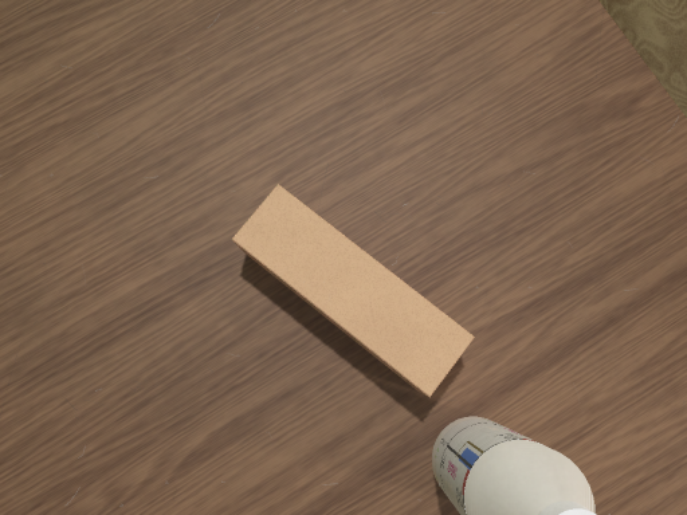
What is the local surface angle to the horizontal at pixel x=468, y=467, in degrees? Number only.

90

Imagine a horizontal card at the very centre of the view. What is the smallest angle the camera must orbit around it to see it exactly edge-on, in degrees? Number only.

81

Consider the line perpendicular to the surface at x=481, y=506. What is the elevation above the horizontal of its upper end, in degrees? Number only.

27

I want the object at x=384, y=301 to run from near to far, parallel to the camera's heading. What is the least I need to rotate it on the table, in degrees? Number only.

54

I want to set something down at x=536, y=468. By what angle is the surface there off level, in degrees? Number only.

64

